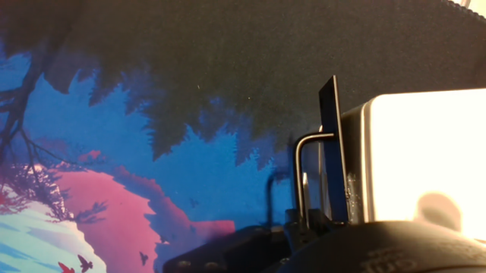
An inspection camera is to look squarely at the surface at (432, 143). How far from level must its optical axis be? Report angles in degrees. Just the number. 87
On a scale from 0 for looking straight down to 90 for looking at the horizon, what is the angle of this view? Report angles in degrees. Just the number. 5
